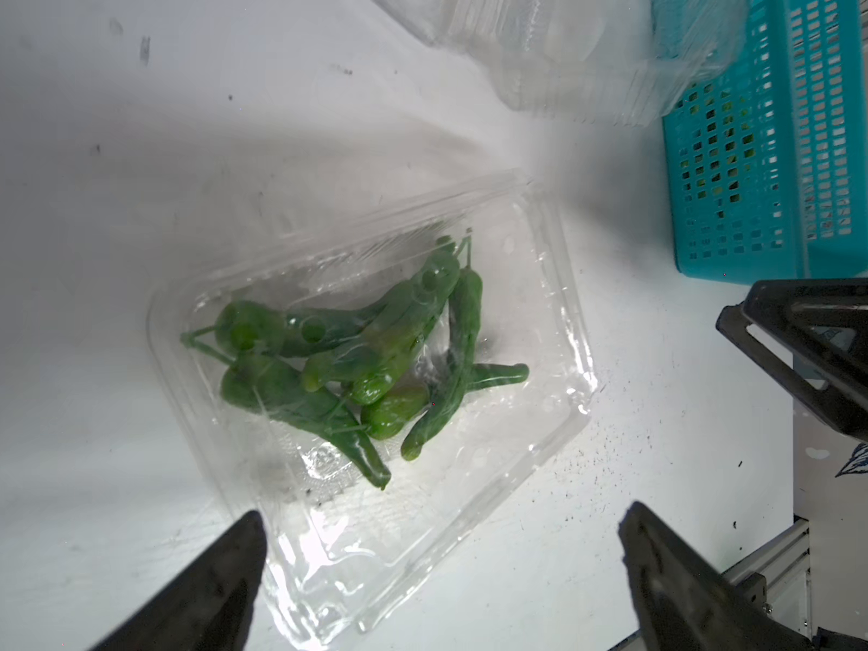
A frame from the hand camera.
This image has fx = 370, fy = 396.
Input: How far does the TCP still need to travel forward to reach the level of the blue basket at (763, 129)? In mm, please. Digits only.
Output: 247
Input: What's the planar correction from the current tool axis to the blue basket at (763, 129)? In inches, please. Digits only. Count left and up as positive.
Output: [-9.8, 3.3]
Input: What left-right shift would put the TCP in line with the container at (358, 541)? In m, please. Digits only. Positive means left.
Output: 0.042
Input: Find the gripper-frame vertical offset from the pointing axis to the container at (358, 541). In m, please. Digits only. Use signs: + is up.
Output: -0.098
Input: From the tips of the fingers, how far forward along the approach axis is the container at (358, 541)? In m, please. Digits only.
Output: 0.061
